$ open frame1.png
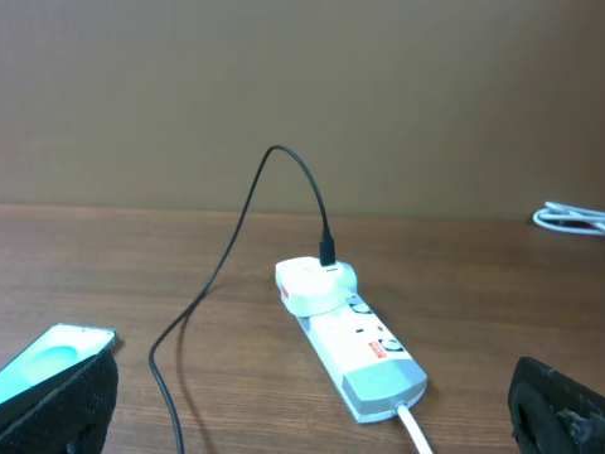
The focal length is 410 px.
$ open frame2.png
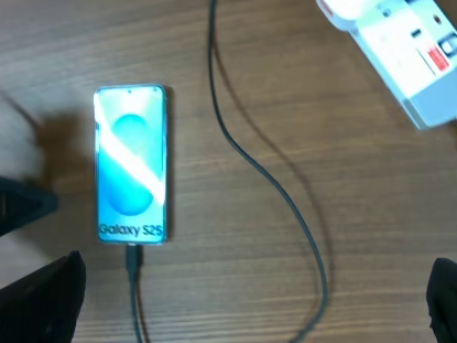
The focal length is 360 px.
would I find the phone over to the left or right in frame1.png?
Left.

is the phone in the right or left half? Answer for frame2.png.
Left.

